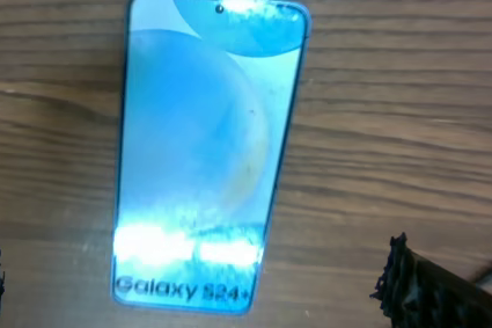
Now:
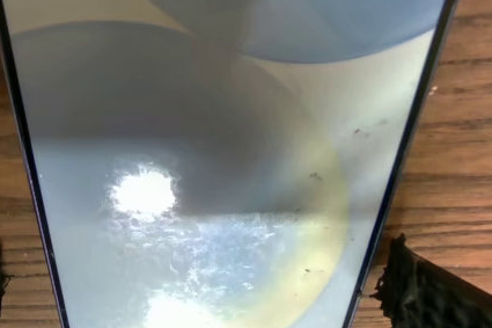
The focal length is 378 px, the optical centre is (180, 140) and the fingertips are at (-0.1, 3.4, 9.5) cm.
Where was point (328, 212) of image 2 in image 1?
[259, 134]
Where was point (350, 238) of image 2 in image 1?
[270, 150]
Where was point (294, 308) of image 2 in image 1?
[244, 191]
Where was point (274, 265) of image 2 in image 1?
[233, 164]
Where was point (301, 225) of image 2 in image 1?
[246, 140]
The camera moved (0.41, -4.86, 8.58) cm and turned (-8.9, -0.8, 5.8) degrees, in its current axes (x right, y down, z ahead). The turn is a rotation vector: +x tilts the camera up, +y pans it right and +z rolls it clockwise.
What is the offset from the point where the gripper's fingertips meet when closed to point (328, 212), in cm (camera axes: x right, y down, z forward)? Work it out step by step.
Match in image 1: (259, 134)
Lens distortion: small
Corrected for the turn = (259, 134) rotated by (8.9, 0.8, -5.8) degrees = (262, 66)
Shift in y = 66 - 212 = -146 px
Pixels from centre = 66 - 140 = -74 px
Depth = (focal length · move down - pixels from centre · move ahead) / shift = (378 · (-4.86) - (-74) · 8.58) / (-146) = (-1837.08 - (-634.92)) / (-146) = -1202.16 / (-146) = 8.2 cm
Right of the camera = (x - centre x) · depth / focal length = (328 - 180) · 8.2 / 378 = 3.2 cm
Down from the camera = (y - centre y) · depth / focal length = (212 - 140) · 8.2 / 378 = 1.6 cm
Offset = (right, down, depth) - fingertips = (3.2, 1.6, 8.2) - (-0.1, 3.4, 9.5) = (3.3, -1.8, -1.3) cm
Between the fingers? no
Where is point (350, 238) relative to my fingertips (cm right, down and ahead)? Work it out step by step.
Match in image 1: (270, 150)
Lens distortion: small
Corrected for the turn = (270, 150) rotated by (8.9, 0.8, -5.8) degrees = (274, 81)
Shift in y = 81 - 238 = -157 px
Pixels from centre = 81 - 140 = -59 px
Depth = (focal length · move down - pixels from centre · move ahead) / shift = (378 · (-4.86) - (-59) · 8.58) / (-157) = (-1837.08 - (-506.22)) / (-157) = -1330.86 / (-157) = 8.5 cm
Right of the camera = (x - centre x) · depth / focal length = (350 - 180) · 8.5 / 378 = 3.8 cm
Down from the camera = (y - centre y) · depth / focal length = (238 - 140) · 8.5 / 378 = 2.2 cm
Offset = (right, down, depth) - fingertips = (3.8, 2.2, 8.5) - (-0.1, 3.4, 9.5) = (3.9, -1.2, -1.0) cm
Between the fingers? maybe
